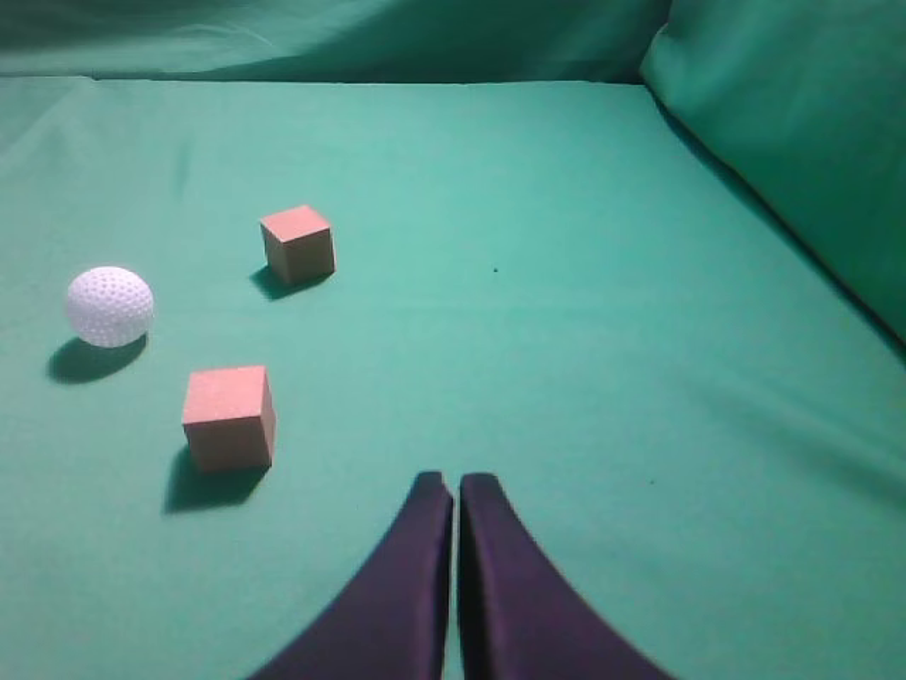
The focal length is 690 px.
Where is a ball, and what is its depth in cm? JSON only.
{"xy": [108, 303], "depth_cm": 32.7}
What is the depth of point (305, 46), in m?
0.667
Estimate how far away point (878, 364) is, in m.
0.332
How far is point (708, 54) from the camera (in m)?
0.537
